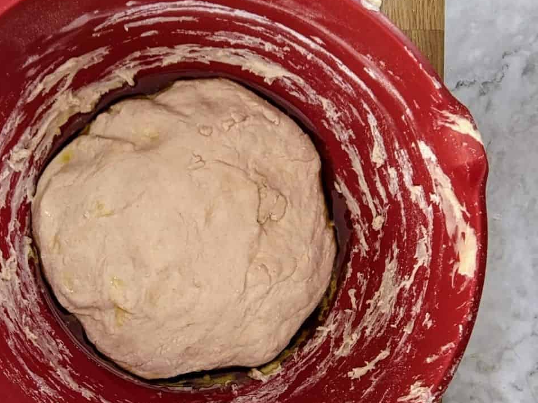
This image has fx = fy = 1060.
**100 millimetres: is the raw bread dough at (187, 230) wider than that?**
Yes.

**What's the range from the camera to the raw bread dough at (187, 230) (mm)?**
594 millimetres.

